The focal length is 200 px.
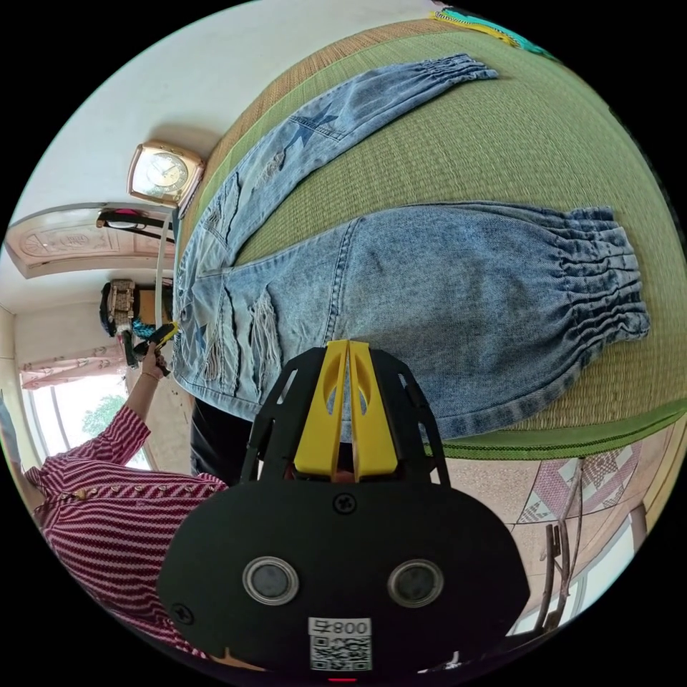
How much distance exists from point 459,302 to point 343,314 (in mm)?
101

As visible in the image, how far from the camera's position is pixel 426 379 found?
0.491 feet

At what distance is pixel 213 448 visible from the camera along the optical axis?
0.473 meters

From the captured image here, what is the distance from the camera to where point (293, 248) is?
0.721 feet

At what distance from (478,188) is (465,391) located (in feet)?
0.549

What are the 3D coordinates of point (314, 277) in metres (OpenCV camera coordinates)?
(-0.035, -0.076, 0.205)

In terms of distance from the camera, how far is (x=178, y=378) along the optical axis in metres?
0.541

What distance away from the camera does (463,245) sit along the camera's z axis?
126 millimetres

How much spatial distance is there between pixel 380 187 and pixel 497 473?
3.204 feet

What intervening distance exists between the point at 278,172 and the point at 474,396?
1.354ft

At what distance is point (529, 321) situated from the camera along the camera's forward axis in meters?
0.105

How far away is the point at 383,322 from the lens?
0.551 feet

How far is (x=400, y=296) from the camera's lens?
16.0 centimetres

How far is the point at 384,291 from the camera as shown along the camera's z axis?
0.166 m

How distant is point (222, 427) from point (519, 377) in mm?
686

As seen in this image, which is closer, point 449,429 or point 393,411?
point 393,411

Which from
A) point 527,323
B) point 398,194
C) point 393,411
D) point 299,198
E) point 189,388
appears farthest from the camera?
point 189,388

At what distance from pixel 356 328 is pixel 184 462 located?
13.826 feet

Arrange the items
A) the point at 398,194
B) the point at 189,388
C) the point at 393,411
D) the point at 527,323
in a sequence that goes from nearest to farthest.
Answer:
1. the point at 393,411
2. the point at 527,323
3. the point at 398,194
4. the point at 189,388

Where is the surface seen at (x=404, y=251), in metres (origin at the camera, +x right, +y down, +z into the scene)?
(0.047, -0.082, 0.153)

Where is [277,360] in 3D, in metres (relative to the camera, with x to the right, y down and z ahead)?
(-0.090, 0.014, 0.247)

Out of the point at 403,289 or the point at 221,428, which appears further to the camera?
the point at 221,428

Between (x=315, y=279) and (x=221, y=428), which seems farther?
(x=221, y=428)
